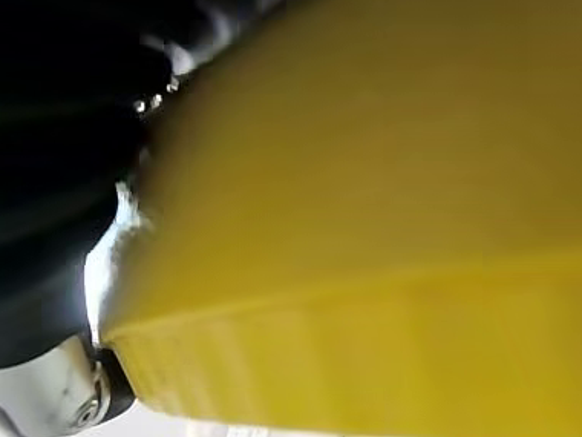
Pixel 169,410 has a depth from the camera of 8.3 centimeters.
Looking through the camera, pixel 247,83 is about 6.5 centimeters away.
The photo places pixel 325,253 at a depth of 5.3 centimeters.
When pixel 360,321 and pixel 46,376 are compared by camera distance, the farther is pixel 46,376.
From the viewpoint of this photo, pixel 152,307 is 7.0 centimeters away.
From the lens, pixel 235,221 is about 6.2 centimeters away.
